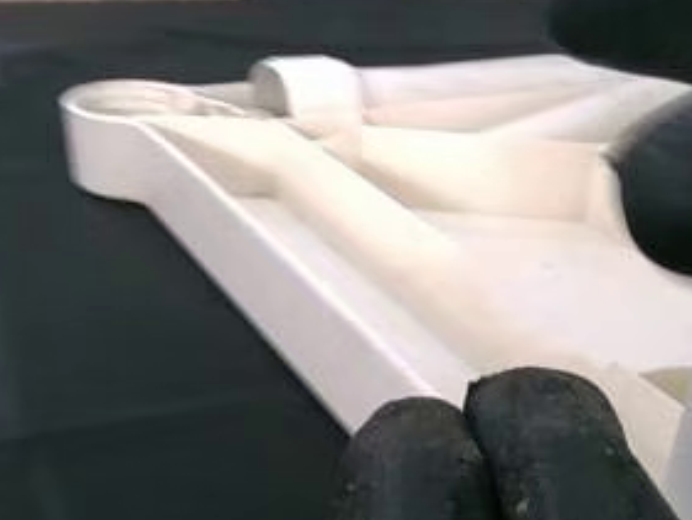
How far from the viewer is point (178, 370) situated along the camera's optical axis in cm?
30.1

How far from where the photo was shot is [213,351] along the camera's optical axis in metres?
0.311

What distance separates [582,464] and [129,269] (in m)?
0.300

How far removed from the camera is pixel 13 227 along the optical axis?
0.387 m

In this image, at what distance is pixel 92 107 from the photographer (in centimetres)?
40.9

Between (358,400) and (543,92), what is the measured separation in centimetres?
23.8

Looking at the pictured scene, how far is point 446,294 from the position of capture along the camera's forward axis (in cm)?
29.6

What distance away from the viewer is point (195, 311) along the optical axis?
0.333m

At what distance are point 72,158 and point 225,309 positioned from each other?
117mm

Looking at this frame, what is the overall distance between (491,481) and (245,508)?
7.03 inches

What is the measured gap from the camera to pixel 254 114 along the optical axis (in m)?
0.416

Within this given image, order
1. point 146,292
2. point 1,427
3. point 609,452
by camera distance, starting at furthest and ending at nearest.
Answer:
point 146,292 > point 1,427 > point 609,452

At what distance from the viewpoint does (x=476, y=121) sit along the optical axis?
0.435m

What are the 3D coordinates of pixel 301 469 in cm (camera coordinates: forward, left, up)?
(26.0, 1.1, -5.4)

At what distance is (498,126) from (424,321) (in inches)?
6.46

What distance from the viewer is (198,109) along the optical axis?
0.413 meters

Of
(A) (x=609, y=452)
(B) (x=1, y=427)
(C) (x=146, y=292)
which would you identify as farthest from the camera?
(C) (x=146, y=292)

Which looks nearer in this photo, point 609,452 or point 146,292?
point 609,452

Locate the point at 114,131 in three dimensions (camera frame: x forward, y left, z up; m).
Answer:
(0.389, 0.086, 0.047)

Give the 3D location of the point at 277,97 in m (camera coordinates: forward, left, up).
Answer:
(0.419, 0.027, 0.066)
